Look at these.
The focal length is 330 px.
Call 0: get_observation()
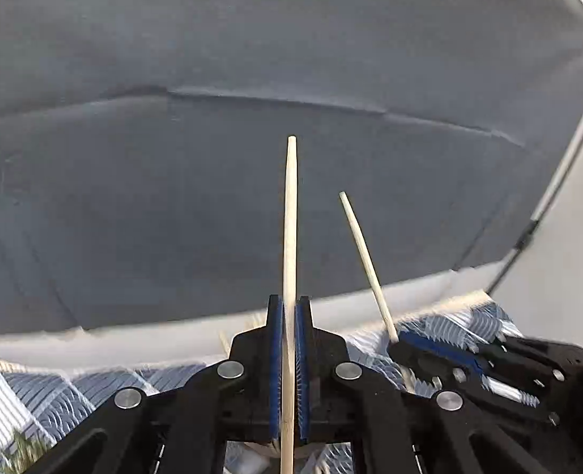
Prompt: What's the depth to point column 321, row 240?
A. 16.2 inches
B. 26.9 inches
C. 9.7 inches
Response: A

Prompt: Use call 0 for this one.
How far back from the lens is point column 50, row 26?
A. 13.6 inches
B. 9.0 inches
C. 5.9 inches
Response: C

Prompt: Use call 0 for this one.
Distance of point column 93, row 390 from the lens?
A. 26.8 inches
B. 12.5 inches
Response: B

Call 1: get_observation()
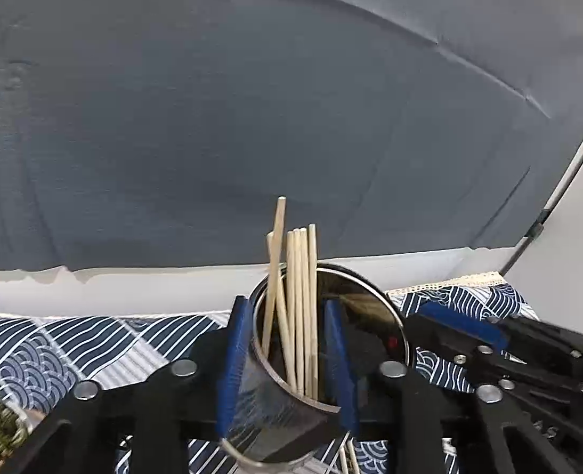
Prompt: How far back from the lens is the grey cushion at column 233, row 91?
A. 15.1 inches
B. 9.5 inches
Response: B

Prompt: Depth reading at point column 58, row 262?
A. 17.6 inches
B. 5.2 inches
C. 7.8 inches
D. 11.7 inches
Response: D

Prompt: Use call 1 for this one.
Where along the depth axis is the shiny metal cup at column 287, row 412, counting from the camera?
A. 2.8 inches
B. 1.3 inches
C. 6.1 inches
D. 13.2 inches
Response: C

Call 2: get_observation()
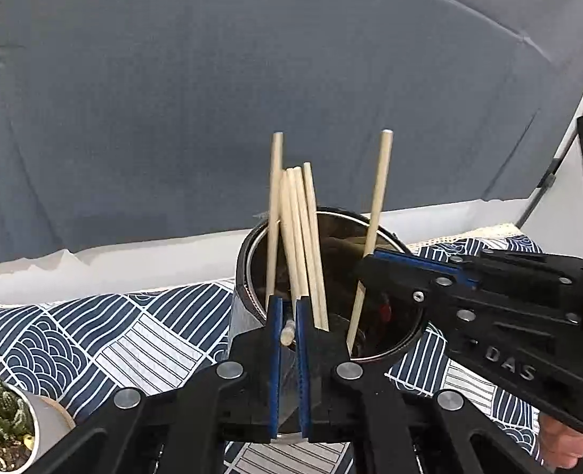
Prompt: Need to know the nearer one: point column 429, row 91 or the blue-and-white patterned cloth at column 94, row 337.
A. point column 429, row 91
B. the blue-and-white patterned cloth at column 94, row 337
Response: B

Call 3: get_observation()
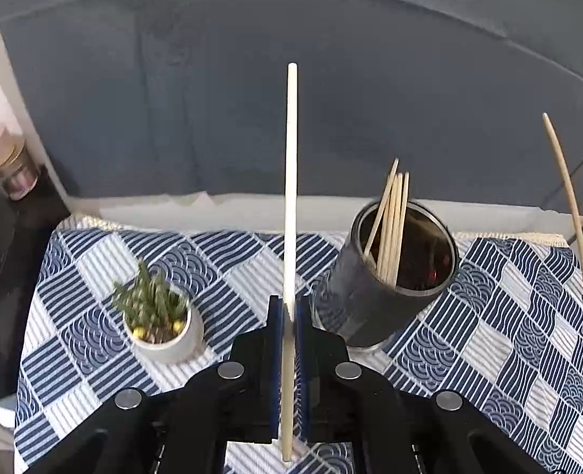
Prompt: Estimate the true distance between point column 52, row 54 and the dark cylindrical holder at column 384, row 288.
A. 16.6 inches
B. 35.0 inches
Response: A

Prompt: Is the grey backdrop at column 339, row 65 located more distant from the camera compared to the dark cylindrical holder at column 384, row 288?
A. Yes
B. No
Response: A

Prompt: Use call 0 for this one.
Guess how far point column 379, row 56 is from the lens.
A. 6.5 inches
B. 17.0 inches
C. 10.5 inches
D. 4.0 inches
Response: C

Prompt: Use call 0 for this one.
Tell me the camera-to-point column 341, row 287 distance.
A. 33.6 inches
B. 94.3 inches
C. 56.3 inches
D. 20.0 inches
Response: D

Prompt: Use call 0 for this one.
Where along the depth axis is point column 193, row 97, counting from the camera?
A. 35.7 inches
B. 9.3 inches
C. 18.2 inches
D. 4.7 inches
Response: B

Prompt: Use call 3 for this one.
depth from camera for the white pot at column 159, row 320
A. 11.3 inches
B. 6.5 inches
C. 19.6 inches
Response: A

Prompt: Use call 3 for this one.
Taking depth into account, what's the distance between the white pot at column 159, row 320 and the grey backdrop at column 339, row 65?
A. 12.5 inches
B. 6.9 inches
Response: A

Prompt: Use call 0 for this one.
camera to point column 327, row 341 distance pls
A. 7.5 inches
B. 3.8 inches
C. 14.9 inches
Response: B

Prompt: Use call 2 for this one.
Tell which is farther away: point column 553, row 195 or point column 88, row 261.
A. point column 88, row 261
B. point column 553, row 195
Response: B

